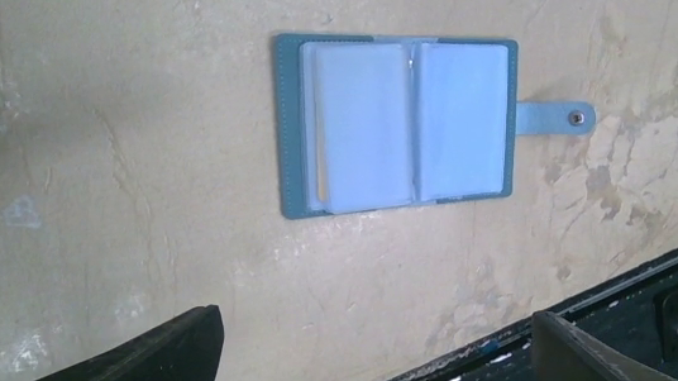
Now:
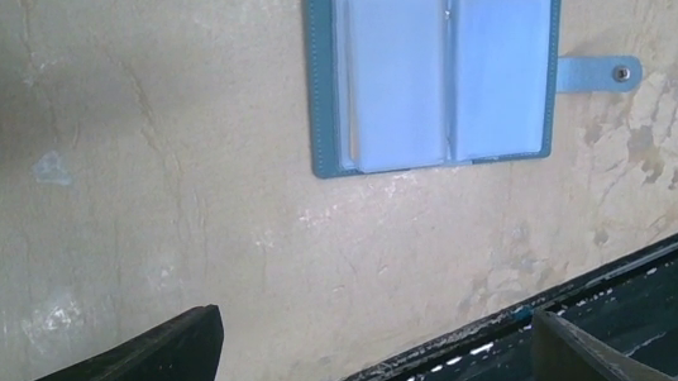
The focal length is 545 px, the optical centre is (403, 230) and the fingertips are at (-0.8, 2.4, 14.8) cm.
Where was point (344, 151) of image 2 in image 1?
[312, 192]
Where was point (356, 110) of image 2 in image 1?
[323, 154]
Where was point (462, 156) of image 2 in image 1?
[426, 196]
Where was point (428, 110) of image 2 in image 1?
[393, 154]
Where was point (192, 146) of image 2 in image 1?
[163, 189]
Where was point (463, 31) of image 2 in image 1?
[426, 79]
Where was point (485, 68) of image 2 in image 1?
[447, 114]
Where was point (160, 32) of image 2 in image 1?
[133, 81]
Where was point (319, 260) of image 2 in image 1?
[288, 298]
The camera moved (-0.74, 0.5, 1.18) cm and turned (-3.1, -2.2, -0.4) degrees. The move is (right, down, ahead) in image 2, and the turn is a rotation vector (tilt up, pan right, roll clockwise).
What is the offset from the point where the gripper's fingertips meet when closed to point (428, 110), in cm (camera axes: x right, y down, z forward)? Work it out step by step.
Match in image 1: (393, 154)
Lens distortion: small, but there's too little parallax to triangulate reliably
Estimated depth ≈ 31.8 cm
Right of the camera = (x - centre x) * depth / focal length = (428 - 403) * 31.8 / 545 = 1.5 cm
Down from the camera = (y - centre y) * depth / focal length = (110 - 230) * 31.8 / 545 = -7.0 cm
Offset = (right, down, depth) - fingertips = (1.5, -7.0, 31.8) - (-0.8, 2.4, 14.8) = (2.3, -9.4, 17.0) cm
Between the fingers? no
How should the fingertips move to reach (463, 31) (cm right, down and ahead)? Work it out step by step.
Match in image 1: (426, 79)
Lens distortion: small
Corrected for the turn = (426, 79) rotated by (3.1, 2.2, 0.4) degrees = (449, 47)
Shift in y = 47 - 31 = 16 px
Pixels from centre = 47 - 230 = -183 px
Depth = (focal length * move down - pixels from centre * move ahead) / shift = (545 * 0.5 - (-183) * 1.18) / 16 = (272.5 - (-215.94)) / 16 = 488.44 / 16 = 30.5 cm
Right of the camera = (x - centre x) * depth / focal length = (463 - 403) * 30.5 / 545 = 3.4 cm
Down from the camera = (y - centre y) * depth / focal length = (31 - 230) * 30.5 / 545 = -11.1 cm
Offset = (right, down, depth) - fingertips = (3.4, -11.1, 30.5) - (-0.8, 2.4, 14.8) = (4.2, -13.5, 15.7) cm
Between the fingers? no
